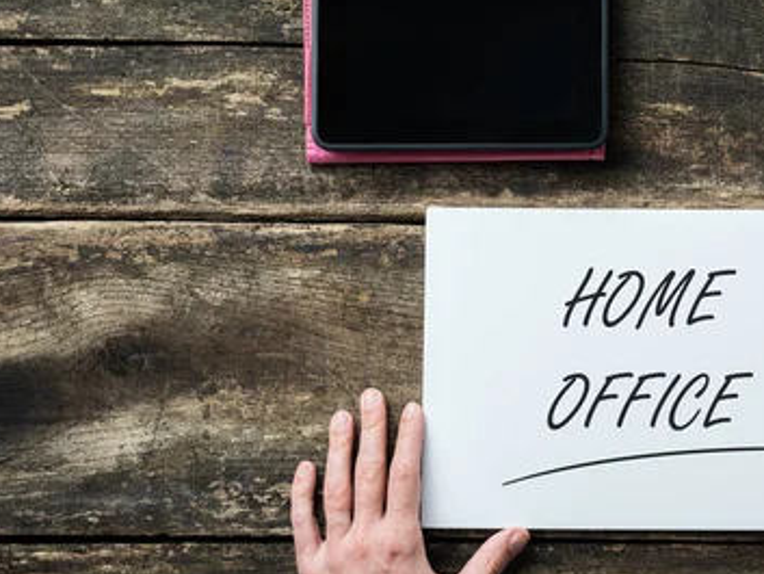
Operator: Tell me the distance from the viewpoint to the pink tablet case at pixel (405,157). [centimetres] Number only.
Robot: 103.8
